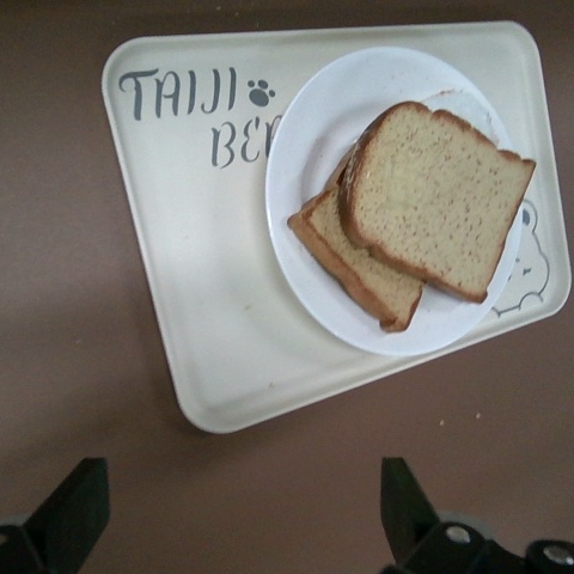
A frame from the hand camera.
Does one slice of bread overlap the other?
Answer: Yes, it does.
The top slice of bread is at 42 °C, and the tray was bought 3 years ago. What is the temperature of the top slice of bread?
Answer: The top slice of bread is at 42 °C.
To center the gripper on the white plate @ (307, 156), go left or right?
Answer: right
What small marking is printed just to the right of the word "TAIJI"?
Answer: A paw print
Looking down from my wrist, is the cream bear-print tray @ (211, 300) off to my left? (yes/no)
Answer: yes
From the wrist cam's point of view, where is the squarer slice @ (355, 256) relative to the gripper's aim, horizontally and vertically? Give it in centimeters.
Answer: 6.6 to the right / 7.3 up
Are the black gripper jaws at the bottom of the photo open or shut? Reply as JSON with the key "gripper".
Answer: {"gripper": "open"}
